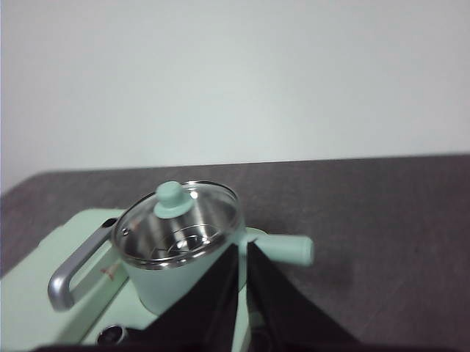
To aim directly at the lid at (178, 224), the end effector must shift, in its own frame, down.
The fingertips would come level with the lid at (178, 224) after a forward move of 29.9 cm.
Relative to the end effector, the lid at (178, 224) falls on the left.
